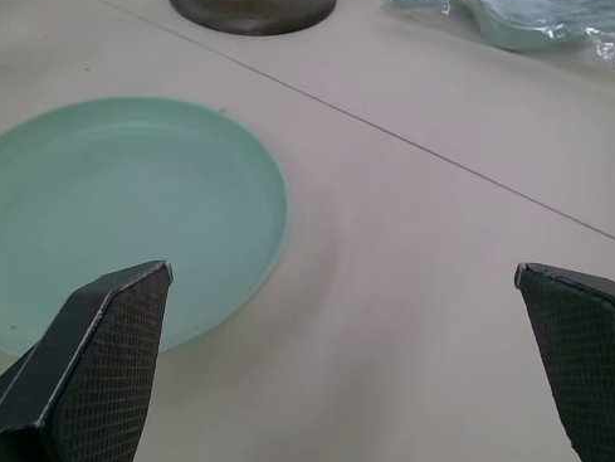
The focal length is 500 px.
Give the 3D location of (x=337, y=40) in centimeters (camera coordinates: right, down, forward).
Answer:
(2.6, -16.7, 44.3)

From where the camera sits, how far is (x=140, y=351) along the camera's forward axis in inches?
3.25

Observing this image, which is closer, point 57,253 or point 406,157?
point 57,253

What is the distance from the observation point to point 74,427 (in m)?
0.060

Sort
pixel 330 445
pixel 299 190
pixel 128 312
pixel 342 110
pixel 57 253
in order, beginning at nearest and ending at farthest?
pixel 128 312, pixel 330 445, pixel 57 253, pixel 299 190, pixel 342 110

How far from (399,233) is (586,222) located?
4.98 inches

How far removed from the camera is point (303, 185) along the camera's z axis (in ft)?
1.059

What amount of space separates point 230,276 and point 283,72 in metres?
0.212

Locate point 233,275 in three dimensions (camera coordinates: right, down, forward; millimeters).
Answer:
(-39, 23, 258)

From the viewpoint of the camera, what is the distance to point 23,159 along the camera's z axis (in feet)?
0.990

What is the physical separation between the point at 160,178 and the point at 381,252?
0.472 ft

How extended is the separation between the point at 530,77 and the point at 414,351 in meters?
0.290

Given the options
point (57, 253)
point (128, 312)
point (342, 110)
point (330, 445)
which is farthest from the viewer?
point (342, 110)

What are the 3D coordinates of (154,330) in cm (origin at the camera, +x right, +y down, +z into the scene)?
(-2.8, 1.8, 9.0)

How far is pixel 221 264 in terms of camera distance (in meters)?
0.263

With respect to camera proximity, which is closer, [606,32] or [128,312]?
[128,312]

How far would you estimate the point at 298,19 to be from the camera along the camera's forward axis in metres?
0.447

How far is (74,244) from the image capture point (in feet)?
0.878

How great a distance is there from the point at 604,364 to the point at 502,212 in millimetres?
264

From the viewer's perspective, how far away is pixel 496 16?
1.432 ft

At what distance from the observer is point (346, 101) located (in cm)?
38.7

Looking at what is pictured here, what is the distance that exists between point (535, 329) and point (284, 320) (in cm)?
16.6

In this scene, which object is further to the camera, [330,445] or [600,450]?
[330,445]
